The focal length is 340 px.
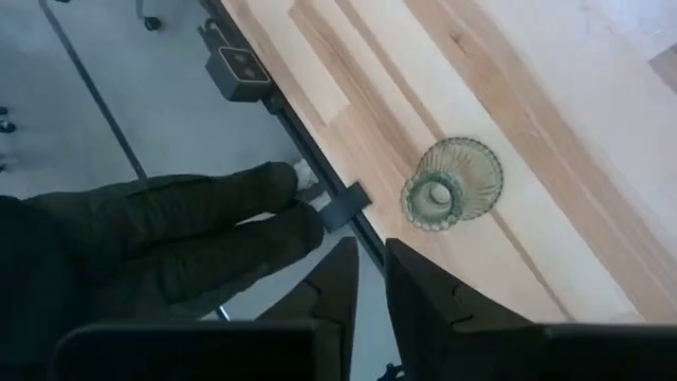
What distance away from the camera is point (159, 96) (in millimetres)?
1503

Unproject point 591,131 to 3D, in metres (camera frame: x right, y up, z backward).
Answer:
(0.171, 0.041, -0.230)

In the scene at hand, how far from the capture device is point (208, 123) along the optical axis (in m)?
1.386

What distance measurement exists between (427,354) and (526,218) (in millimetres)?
228

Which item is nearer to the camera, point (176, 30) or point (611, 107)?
point (611, 107)

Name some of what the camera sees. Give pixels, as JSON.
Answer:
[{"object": "clear glass holder", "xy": [452, 185]}]

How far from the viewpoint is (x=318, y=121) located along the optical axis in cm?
32.5

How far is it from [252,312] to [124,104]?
3.833 ft

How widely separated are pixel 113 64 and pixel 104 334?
1993mm

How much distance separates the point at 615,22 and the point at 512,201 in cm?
13.0

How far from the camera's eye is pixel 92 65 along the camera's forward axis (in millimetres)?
1696

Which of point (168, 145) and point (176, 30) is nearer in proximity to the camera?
point (176, 30)

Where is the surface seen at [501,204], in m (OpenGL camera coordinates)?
(0.126, -0.010, -0.265)

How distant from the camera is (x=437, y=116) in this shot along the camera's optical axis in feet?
0.900

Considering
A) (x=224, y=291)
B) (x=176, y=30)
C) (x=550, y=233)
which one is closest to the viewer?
(x=550, y=233)

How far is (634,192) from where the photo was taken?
0.226 m

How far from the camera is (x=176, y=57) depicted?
1.411 m

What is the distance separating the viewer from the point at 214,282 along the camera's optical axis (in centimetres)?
78.2
